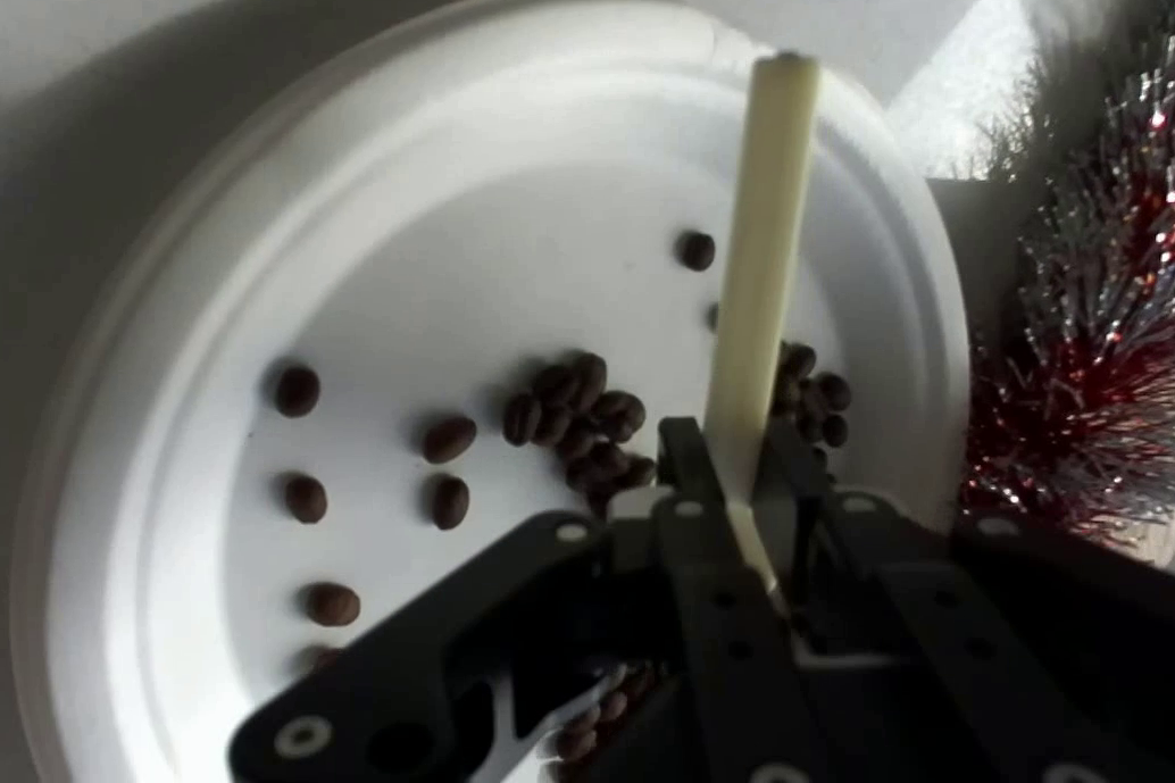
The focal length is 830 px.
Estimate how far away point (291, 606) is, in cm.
16.0
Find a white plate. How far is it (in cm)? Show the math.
Location: (414, 239)
Opposite edges: (12, 622), (762, 48)
Size in the image = √((762 − 12)² + (622 − 48)²) = 944 px
Physical size ≈ 16.6 cm
Distance from the camera = focal length × physical size ÷ size in the image = 830 × 16.6 ÷ 944 = 14.6 cm
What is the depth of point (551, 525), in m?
0.122
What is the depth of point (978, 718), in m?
0.077
